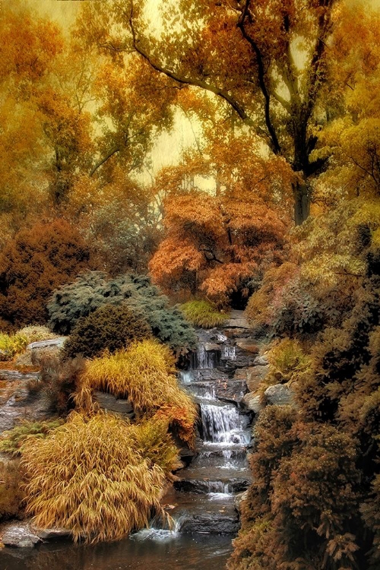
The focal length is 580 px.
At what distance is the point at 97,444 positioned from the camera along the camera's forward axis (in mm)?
6980

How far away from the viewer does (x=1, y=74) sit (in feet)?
71.0

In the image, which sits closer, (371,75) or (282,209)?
(371,75)

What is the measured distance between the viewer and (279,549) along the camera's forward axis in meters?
3.39

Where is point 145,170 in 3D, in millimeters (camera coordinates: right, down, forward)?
(-1708, -4393, 22094)

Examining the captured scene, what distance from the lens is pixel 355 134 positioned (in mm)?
8555

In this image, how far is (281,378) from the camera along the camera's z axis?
8.61 meters

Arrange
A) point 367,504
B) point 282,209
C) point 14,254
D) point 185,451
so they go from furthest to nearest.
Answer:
point 282,209, point 14,254, point 185,451, point 367,504

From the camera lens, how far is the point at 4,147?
20984 mm

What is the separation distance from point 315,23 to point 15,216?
1120cm

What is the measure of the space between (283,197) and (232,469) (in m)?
10.2

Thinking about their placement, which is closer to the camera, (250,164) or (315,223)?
(315,223)

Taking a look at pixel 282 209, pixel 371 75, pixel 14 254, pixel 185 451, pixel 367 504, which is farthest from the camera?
pixel 282 209

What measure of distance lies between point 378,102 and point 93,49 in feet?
49.1

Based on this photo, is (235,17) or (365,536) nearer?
(365,536)

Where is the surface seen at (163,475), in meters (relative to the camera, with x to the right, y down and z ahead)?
(-0.33, 2.39, 7.22)

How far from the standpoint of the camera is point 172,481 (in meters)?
7.44

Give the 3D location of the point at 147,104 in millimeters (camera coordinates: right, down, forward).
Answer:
(-1612, -6775, 21594)

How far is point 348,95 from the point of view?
936 cm

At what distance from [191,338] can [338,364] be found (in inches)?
272

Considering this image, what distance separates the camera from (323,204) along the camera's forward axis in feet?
53.9

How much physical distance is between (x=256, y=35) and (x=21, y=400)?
11.0 m

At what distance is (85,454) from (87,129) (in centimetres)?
1721
